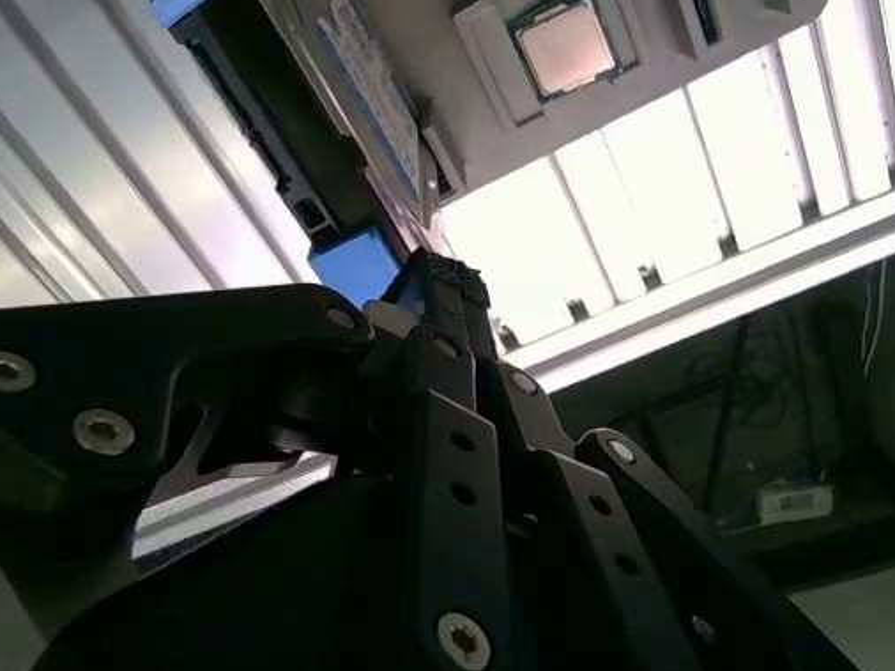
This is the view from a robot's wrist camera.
Operator: Measure the width of the processor chip from the image.
A: 7 millimetres
B: 32 millimetres
C: 15 millimetres
Robot: B: 32 millimetres
Operator: If I'm looking through this camera, how far away is the processor chip?
A: 284 millimetres
B: 505 millimetres
Robot: A: 284 millimetres
